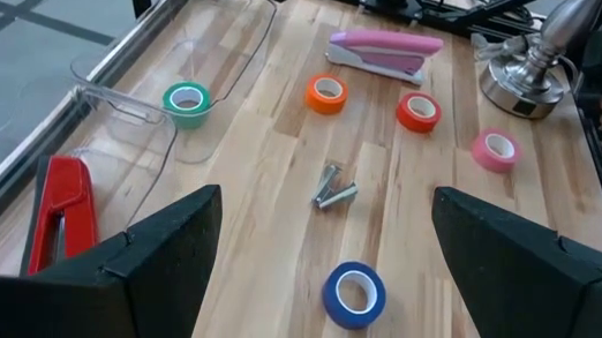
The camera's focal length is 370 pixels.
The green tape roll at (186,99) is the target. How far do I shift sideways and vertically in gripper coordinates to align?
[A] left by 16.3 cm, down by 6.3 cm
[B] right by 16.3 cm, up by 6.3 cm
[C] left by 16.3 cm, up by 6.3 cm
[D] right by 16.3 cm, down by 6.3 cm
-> A
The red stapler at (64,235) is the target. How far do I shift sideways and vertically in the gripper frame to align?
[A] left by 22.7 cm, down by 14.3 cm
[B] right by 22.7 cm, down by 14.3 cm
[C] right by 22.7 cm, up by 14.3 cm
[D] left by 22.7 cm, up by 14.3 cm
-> A
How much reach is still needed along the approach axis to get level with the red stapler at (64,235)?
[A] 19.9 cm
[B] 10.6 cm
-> A
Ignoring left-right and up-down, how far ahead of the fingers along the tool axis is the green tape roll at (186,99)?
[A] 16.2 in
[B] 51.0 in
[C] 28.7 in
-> A
